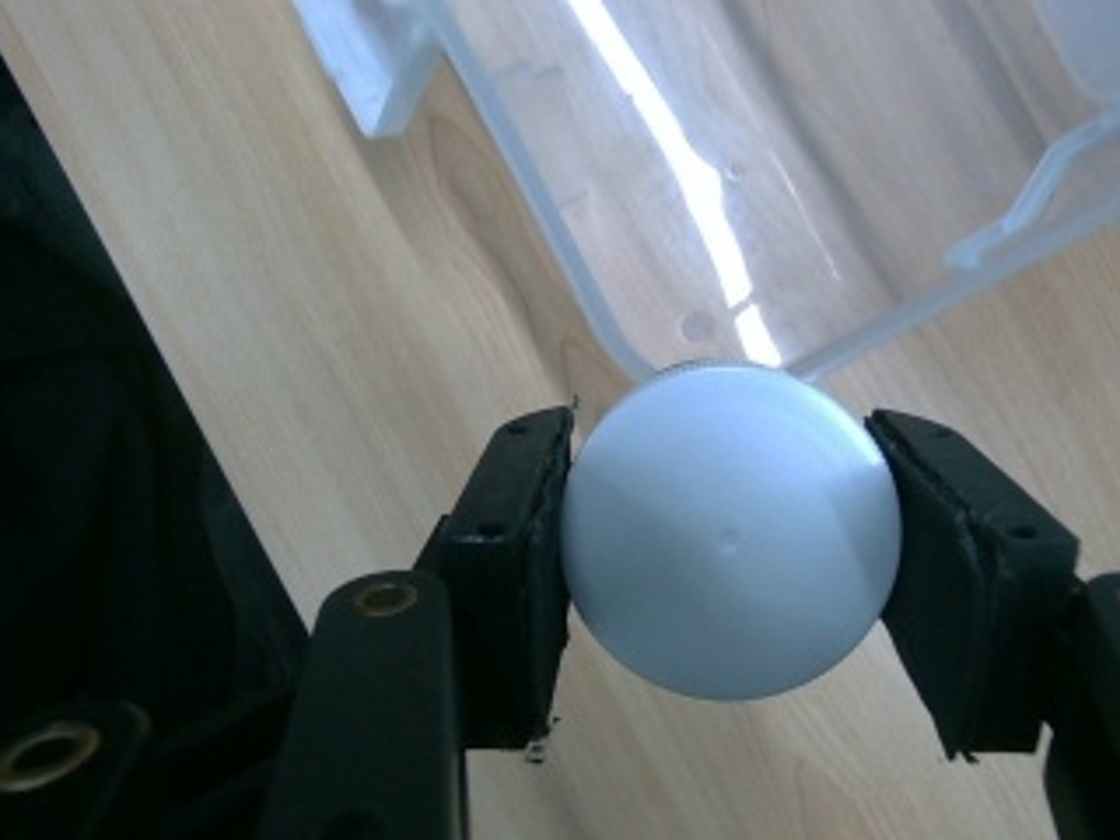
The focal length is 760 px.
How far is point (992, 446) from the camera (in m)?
0.278
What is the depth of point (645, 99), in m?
0.283
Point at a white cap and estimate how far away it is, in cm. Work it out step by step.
Position in the image: (729, 509)
Endpoints: (565, 532), (897, 532)
Apparent size = 897 - 565 = 332 px
True size: about 3.7 cm
Depth = focal length * true size / apparent size = 760 * 3.7 / 332 = 8.5 cm
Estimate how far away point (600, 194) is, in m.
0.282
